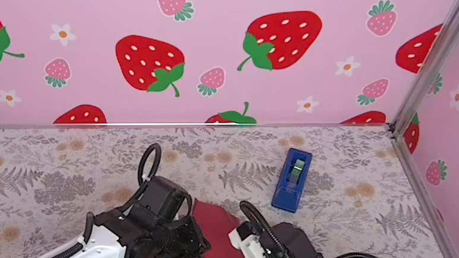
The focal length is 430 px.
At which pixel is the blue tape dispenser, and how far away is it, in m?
(289, 189), 1.020 m
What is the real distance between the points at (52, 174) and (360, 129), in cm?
87.2
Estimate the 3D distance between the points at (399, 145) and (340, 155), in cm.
22.6
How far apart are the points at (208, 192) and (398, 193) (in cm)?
48.1
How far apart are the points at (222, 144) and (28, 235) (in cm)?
55.9
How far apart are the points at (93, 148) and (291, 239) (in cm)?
69.9
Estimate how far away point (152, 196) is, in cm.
67.6
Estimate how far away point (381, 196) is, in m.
1.094
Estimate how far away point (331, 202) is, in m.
1.080
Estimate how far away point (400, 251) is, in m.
0.991
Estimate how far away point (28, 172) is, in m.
1.138
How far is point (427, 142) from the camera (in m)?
1.200
